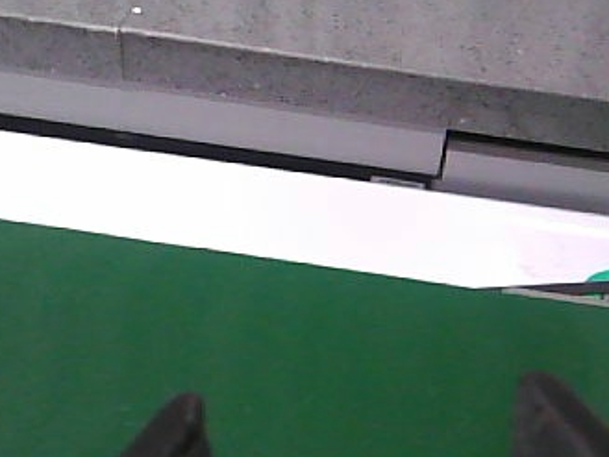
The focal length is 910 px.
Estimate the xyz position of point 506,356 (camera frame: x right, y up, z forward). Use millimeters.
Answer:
(93, -59, 420)

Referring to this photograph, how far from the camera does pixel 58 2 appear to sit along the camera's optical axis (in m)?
0.609

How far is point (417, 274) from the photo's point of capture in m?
0.565

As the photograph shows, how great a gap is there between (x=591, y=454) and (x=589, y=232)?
0.544 meters

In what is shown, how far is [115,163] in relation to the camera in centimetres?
63.6

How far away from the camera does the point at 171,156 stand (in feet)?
2.119

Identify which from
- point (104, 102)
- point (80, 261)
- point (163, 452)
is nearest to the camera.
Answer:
point (163, 452)

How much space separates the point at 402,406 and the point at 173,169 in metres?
0.299

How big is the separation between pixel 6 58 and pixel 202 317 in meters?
0.283

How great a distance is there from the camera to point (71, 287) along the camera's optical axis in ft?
1.436

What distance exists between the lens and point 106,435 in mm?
376

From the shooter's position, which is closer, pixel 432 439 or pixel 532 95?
pixel 432 439

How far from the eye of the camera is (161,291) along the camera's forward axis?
0.439 metres

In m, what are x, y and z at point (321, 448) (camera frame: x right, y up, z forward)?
(0.007, -0.090, 0.375)

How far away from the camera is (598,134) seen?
574 millimetres

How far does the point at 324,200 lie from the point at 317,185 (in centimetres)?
1.7

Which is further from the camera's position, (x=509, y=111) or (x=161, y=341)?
(x=509, y=111)

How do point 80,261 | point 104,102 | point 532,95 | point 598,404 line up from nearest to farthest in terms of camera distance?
point 598,404 → point 80,261 → point 532,95 → point 104,102

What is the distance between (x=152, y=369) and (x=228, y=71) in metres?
0.249

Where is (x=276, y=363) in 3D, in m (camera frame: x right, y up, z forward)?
(-0.012, -0.060, 0.409)

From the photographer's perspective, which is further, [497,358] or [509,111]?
[509,111]

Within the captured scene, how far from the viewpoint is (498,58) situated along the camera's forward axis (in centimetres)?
59.3

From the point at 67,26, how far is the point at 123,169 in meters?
0.101
